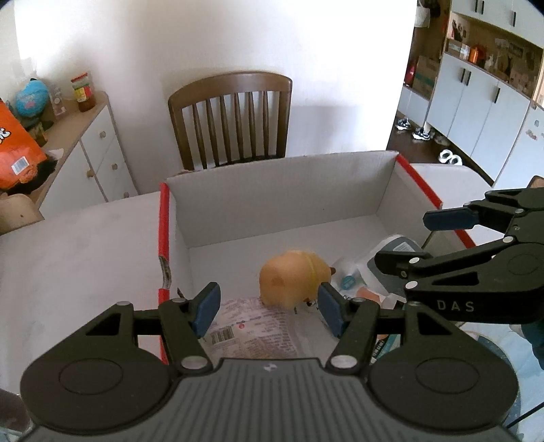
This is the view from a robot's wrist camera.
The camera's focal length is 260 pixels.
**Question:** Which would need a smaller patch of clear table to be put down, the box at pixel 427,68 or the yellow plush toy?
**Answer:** the yellow plush toy

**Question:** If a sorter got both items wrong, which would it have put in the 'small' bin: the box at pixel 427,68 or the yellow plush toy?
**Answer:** the box

